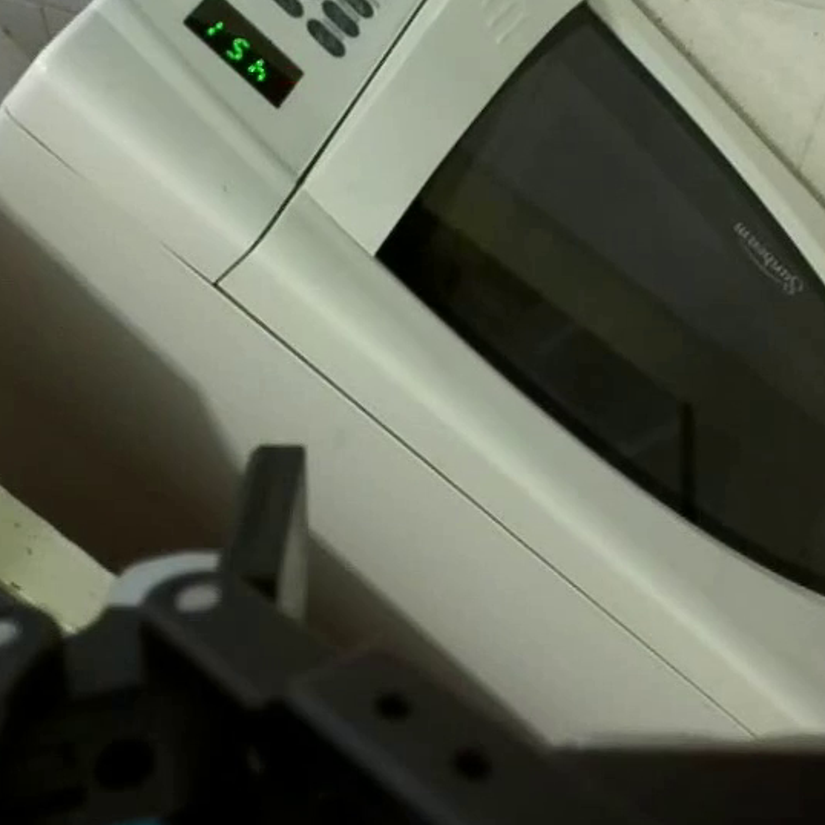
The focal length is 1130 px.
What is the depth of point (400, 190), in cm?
35.6
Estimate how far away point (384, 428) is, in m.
0.370
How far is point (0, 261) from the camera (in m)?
0.383
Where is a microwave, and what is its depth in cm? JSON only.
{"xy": [371, 215], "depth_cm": 34.9}
